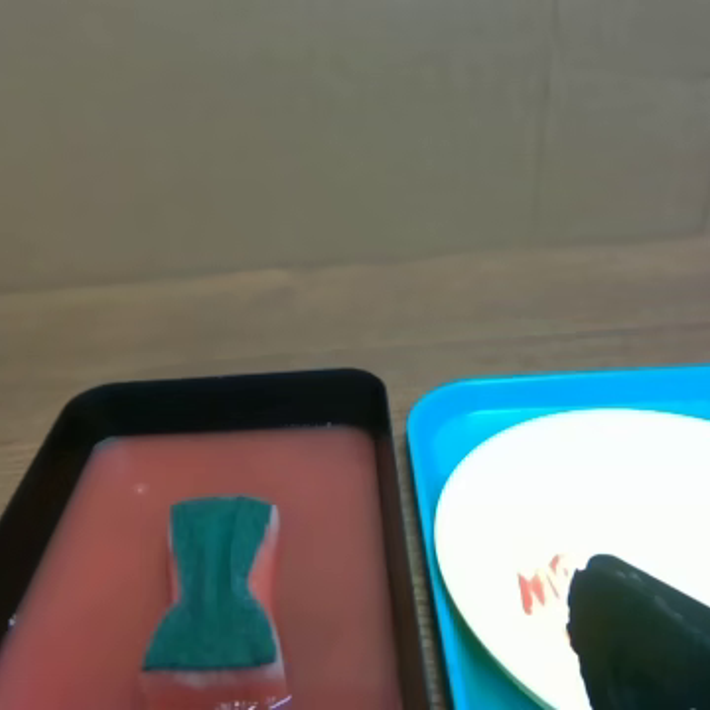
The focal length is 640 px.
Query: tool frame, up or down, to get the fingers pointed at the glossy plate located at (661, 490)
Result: It's down in the gripper's frame.
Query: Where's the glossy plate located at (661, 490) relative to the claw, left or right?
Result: Easy: right.
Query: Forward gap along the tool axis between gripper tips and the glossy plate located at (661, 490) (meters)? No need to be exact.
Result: 0.18 m in the pointing direction.
